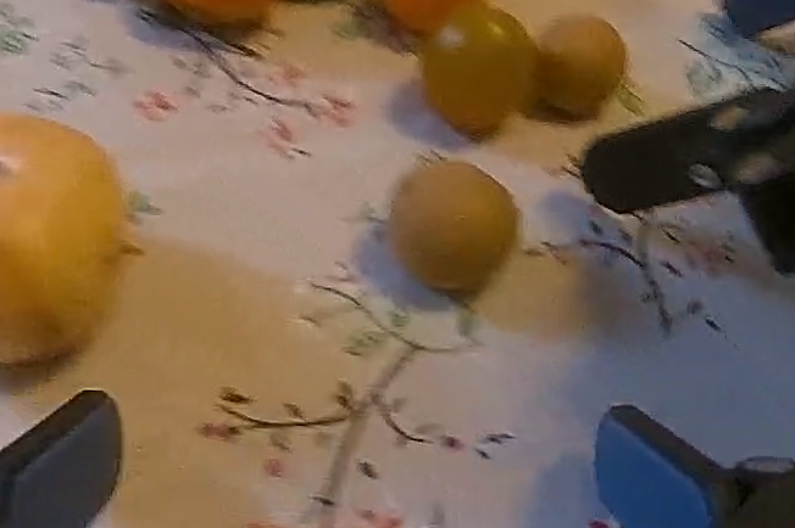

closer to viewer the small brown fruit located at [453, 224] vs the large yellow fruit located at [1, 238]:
The large yellow fruit.
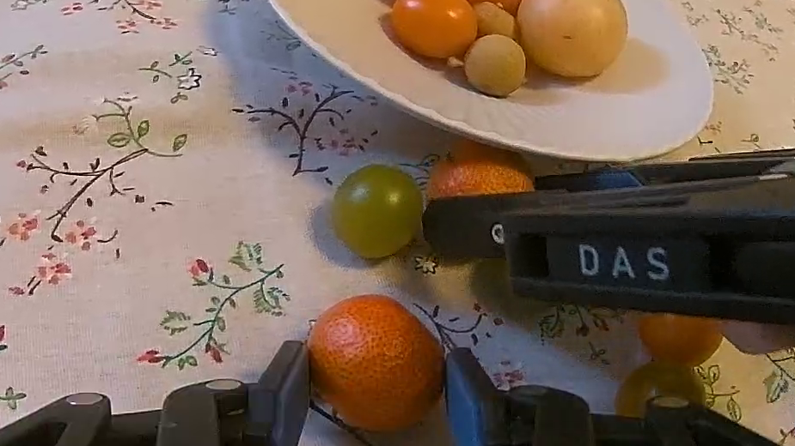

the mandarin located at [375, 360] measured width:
0.04 m.
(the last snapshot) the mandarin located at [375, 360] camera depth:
0.15 m.
